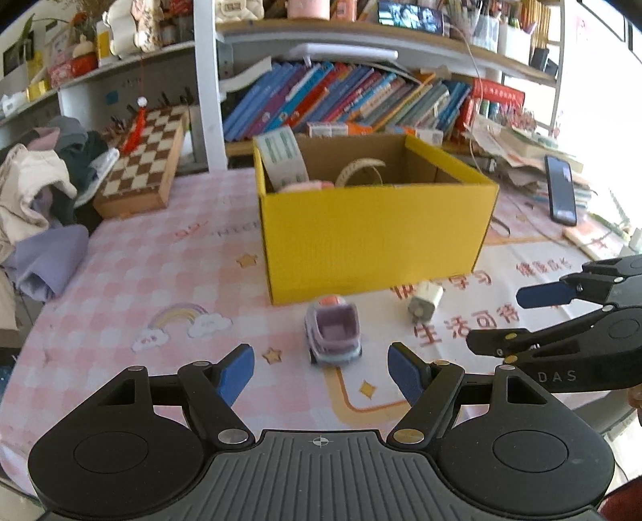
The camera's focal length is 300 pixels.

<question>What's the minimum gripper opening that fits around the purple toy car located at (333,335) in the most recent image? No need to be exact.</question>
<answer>The estimated width of the purple toy car located at (333,335) in the most recent image is 0.04 m.</answer>
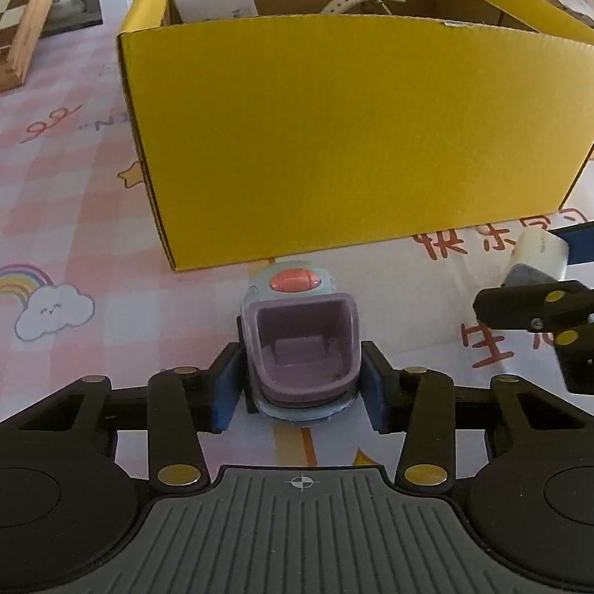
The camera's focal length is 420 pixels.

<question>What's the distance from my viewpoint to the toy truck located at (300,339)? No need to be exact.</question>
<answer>The toy truck located at (300,339) appears at a camera distance of 0.14 m.</answer>
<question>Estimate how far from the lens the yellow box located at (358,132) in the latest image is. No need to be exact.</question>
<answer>The distance from the camera to the yellow box located at (358,132) in the latest image comes out to 0.16 m.</answer>
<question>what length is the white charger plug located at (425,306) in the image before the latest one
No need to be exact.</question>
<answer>Lengthwise, the white charger plug located at (425,306) in the image before the latest one comes in at around 0.04 m.</answer>
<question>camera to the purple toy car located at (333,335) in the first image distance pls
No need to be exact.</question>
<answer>The depth of the purple toy car located at (333,335) in the first image is 0.23 m.</answer>
